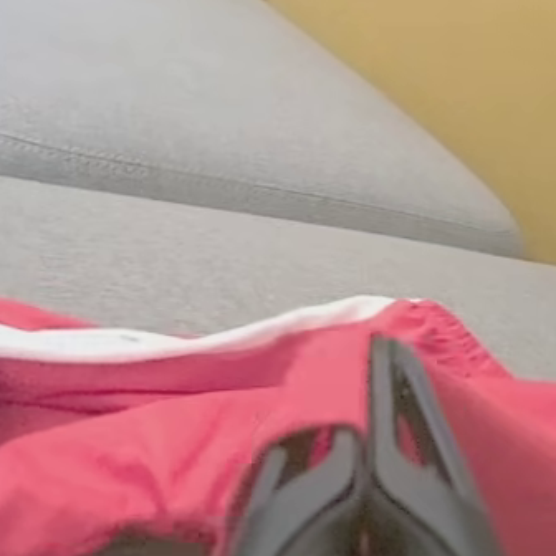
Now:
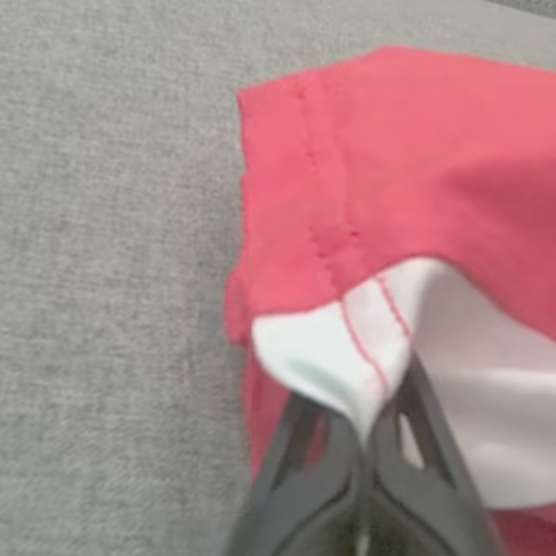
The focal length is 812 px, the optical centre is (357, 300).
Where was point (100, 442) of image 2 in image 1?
out of view
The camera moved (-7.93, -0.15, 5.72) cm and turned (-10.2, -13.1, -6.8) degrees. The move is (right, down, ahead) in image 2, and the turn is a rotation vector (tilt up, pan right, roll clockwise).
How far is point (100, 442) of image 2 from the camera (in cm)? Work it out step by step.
Match in image 1: out of view, so can't triangulate
Depth ≈ 12.5 cm
